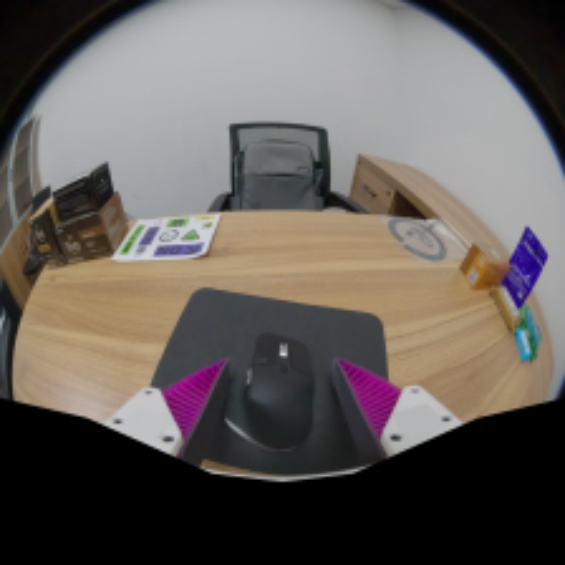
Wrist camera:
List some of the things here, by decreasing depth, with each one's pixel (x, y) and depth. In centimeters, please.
1. wooden cabinet: [372, 187], 99.4 cm
2. black office chair: [273, 165], 73.2 cm
3. white sticker sheet: [165, 238], 36.5 cm
4. black mouse pad: [213, 326], 24.7 cm
5. black computer mouse: [278, 402], 15.7 cm

